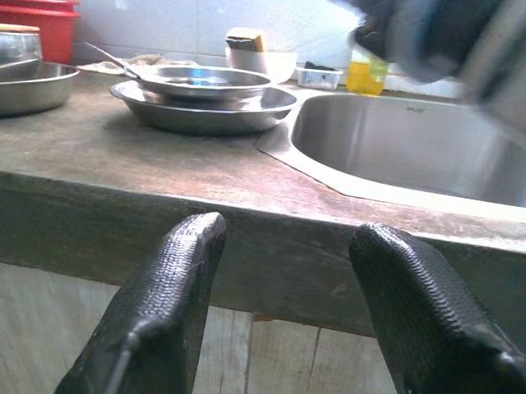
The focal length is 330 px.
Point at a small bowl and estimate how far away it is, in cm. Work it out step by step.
Position in the image: (278, 65)
Edges: (227, 63), (294, 68)
Size in pixels = sqrt((294 - 227)^2 + (68 - 63)^2) = 67 px
Physical size ≈ 12.3 cm
Depth = focal length * physical size / size in pixels = 330 * 12.3 / 67 = 60.6 cm
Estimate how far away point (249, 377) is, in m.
0.282
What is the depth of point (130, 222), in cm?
20.1
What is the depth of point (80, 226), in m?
0.209
